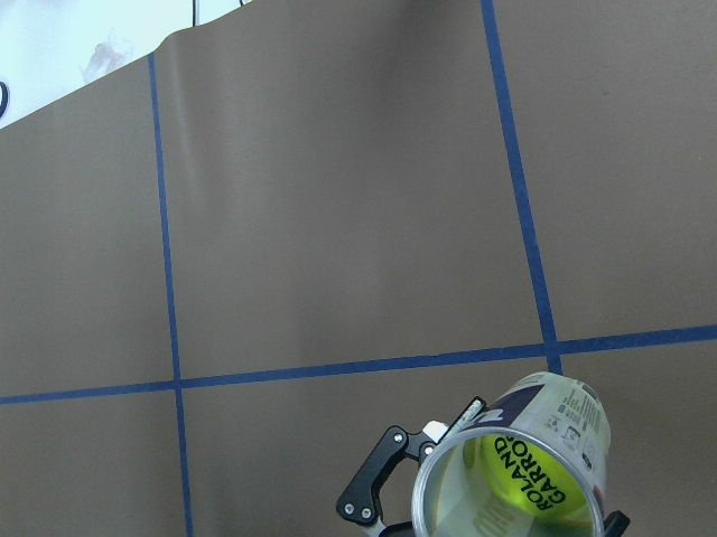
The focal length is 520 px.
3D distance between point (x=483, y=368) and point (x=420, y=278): 3.7 in.
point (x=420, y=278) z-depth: 17.9 in.
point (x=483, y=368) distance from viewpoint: 16.8 in.
